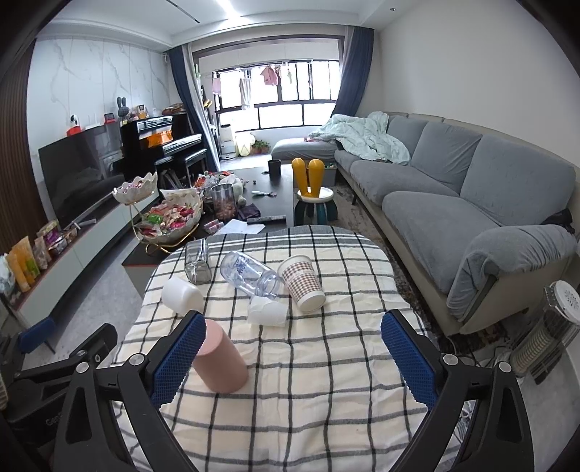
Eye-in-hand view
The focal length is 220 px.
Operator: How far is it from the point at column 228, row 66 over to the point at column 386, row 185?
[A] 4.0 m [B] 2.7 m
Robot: A
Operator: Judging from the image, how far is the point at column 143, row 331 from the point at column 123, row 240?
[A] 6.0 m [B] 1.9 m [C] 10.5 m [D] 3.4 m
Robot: B
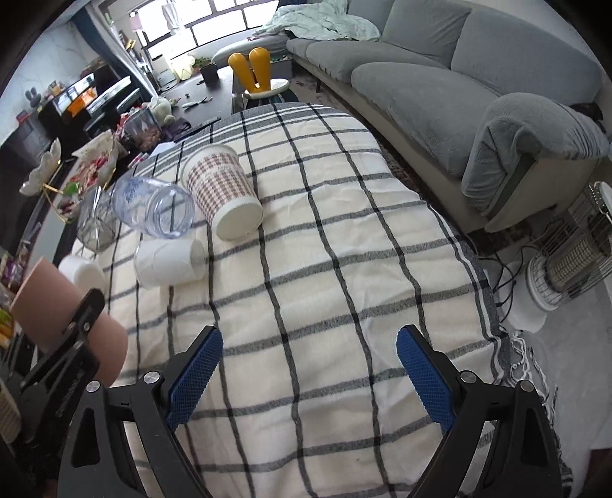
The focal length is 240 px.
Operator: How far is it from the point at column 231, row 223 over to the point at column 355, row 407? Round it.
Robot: 0.2 m.
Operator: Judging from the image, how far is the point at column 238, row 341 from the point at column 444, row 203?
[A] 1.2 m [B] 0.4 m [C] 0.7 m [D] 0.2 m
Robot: C
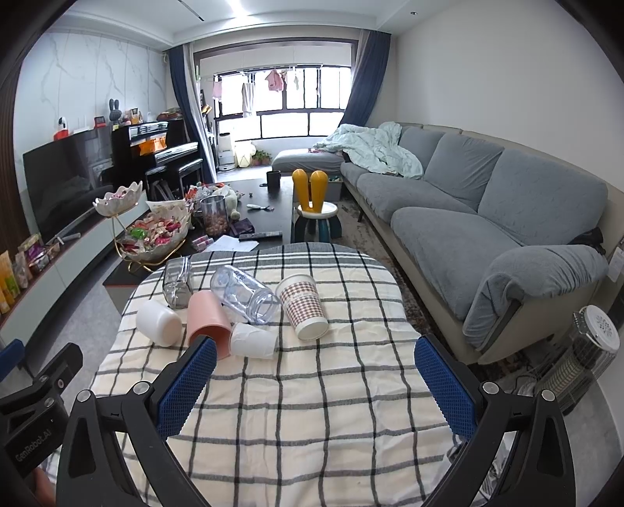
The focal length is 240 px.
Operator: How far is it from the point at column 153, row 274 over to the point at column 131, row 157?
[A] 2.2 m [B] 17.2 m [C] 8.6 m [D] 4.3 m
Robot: A
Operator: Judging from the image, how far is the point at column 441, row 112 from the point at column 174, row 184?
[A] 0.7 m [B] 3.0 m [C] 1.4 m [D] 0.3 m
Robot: B
